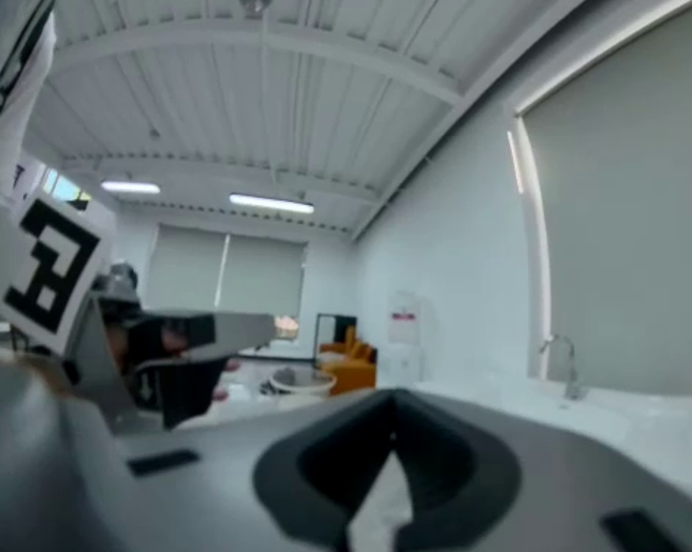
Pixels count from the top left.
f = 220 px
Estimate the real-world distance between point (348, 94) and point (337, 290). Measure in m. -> Just about 3.68m.
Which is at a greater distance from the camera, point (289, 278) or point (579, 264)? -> Point (289, 278) is further away.
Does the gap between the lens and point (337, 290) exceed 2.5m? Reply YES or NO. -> YES.
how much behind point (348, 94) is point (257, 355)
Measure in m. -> Point (257, 355) is 2.77m farther back.
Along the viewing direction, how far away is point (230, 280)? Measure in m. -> Depth: 4.50m.
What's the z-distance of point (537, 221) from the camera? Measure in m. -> Maybe 0.93m.
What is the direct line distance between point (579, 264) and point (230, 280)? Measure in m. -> Best guess: 5.17m.
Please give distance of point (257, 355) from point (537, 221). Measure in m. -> I'd say 4.91m.
